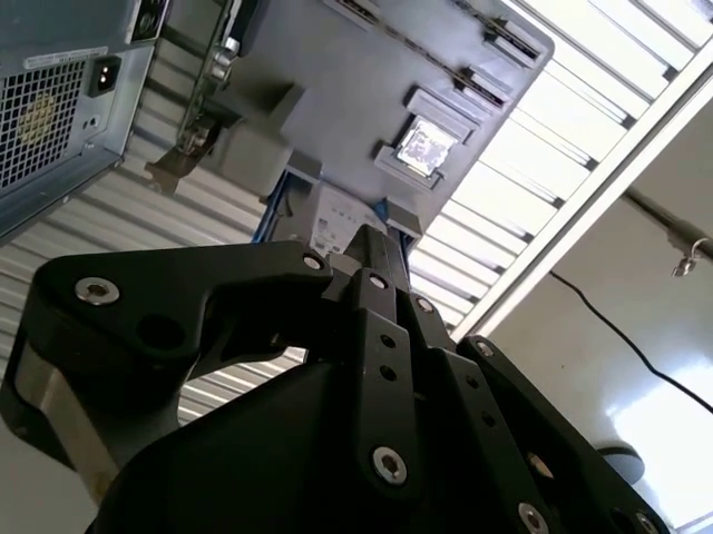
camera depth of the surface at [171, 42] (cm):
31.5
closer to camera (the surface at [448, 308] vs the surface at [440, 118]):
surface at [440, 118]
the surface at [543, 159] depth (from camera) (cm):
35.8
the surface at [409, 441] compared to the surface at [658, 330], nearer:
surface at [409, 441]
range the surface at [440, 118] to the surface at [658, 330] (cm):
152.6
